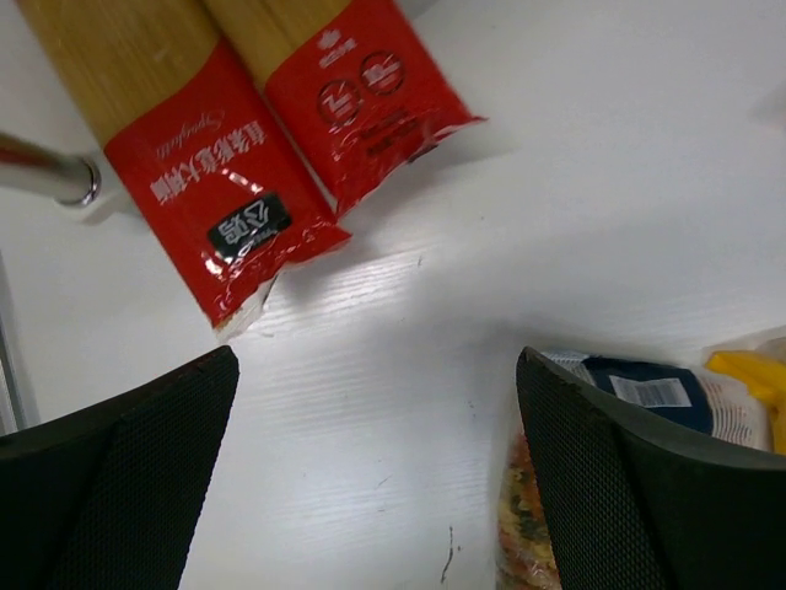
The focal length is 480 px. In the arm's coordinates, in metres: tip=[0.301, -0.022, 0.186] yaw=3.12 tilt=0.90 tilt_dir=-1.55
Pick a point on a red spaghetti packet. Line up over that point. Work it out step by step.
Red spaghetti packet: at (375, 105)
Going straight down, the gripper lands at: (397, 328)
Offset right in the picture: about -0.007 m
Offset up in the picture: about 0.109 m
Picture right, in the arm's axes = (cos(yaw), sin(yaw)) = (cos(3.12), sin(3.12)) = (-1.000, 0.022)
Picture up, in the arm's axes = (-sin(yaw), cos(yaw)) = (-0.022, -1.000)
Move = offset right * picture right + offset up * picture up = -0.007 * (-1.000, 0.022) + 0.109 * (-0.022, -1.000) = (0.005, -0.109) m
New position = tip + move = (0.301, -0.022) + (0.005, -0.109) = (0.306, -0.131) m
Distance to move = sqrt(0.005^2 + (-0.109)^2) = 0.109 m
Lined up to begin with (within 0.02 m)? 0.109 >= 0.02, so no
